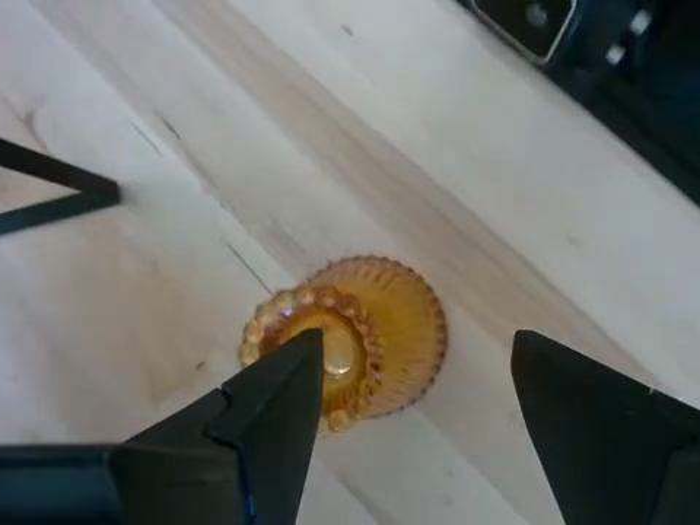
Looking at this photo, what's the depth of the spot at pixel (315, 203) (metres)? The camera is 0.195 metres from the spot at pixel (315, 203).
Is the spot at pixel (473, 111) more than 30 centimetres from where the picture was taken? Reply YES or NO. NO
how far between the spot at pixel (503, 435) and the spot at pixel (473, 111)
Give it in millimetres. They're about 128 millimetres apart.
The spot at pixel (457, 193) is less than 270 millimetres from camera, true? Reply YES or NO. YES
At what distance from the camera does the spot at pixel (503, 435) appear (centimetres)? About 17.9 centimetres.
